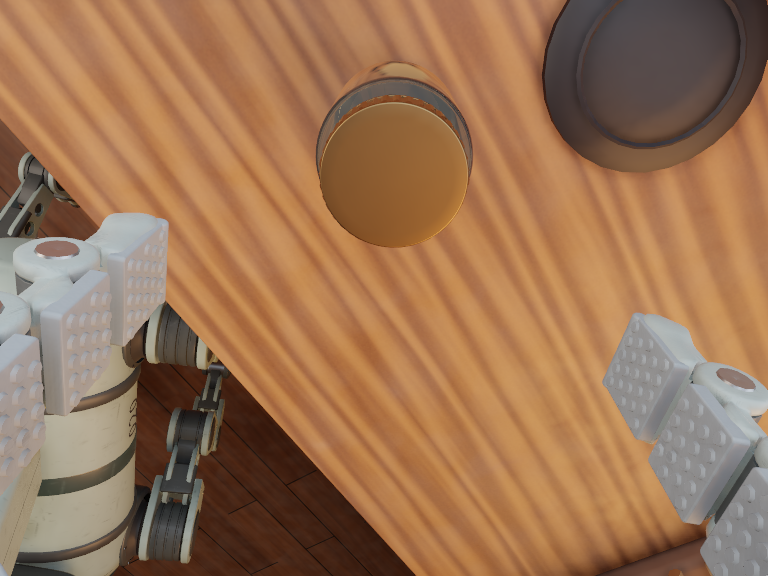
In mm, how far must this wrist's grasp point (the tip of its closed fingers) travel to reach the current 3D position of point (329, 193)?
152

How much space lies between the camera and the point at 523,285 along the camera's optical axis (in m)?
0.45

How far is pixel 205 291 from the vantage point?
1.515 feet

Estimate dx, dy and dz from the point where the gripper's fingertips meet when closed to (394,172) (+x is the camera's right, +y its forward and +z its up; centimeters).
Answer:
(0.1, 13.5, 6.0)

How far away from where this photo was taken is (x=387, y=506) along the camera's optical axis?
56.0 centimetres

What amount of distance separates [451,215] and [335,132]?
70 mm

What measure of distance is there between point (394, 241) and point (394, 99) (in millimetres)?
69

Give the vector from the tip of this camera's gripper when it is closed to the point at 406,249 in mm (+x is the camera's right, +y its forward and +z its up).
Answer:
(13, 293, 33)

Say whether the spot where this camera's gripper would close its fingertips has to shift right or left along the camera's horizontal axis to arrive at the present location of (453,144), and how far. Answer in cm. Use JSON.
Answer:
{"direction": "right", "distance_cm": 2.9}

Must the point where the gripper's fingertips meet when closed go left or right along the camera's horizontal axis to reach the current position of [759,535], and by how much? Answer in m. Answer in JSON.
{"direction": "right", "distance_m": 0.058}

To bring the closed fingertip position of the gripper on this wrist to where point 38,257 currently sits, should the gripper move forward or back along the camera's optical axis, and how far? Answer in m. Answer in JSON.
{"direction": "back", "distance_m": 0.039}

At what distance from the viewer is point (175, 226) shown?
17.25 inches

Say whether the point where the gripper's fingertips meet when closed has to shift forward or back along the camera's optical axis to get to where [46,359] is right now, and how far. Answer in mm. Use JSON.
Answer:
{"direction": "back", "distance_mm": 48}

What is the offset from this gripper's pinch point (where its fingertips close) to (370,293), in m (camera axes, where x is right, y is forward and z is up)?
(-0.014, 0.310, 0.000)

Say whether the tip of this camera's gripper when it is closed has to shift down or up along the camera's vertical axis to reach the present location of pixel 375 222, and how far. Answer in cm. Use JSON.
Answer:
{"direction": "up", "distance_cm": 3.7}

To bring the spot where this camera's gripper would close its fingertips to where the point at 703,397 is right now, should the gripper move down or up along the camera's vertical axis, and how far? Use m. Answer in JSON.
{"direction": "down", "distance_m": 0.018}

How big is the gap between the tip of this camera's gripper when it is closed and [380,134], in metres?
0.15

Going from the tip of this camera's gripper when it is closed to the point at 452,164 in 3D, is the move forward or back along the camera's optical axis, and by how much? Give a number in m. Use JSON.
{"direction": "forward", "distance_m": 0.133}

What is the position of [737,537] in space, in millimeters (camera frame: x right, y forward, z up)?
(60, 100, -43)

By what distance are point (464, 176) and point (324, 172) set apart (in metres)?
0.07
